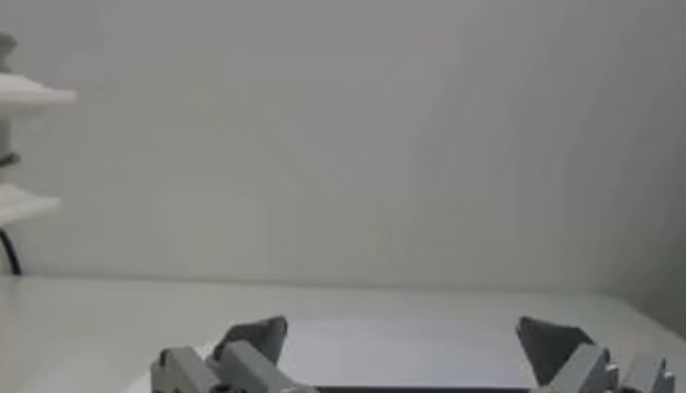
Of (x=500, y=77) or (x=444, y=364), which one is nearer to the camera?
(x=444, y=364)

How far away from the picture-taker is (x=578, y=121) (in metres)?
0.635

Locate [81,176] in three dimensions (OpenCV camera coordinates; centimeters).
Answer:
(-26.5, -2.1, 63.4)

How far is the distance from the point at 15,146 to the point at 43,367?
0.276 meters

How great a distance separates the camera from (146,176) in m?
0.635

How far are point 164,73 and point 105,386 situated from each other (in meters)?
0.320

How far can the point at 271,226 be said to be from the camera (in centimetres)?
64.8

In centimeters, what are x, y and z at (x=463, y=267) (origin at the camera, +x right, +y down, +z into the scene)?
(13.2, 7.7, 66.3)

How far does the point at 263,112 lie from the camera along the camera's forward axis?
62.5cm

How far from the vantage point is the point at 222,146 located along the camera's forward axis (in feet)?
2.069

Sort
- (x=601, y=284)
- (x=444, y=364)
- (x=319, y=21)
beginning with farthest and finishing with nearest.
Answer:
(x=601, y=284), (x=319, y=21), (x=444, y=364)

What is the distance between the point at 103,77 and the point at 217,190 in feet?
0.518

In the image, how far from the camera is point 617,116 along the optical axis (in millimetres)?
635

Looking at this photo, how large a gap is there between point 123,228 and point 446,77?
36.8 cm

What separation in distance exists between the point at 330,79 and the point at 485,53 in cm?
16.1

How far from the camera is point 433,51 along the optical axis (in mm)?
617

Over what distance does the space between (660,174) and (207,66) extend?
495mm

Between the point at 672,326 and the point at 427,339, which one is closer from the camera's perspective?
the point at 427,339

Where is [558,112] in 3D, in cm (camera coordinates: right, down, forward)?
(22.8, -8.9, 63.3)

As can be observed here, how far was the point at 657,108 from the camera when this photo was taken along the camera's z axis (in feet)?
2.082

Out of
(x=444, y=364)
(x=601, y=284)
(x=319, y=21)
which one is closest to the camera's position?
(x=444, y=364)

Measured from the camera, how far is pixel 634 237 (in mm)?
662

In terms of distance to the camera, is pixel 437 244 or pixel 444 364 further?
pixel 437 244
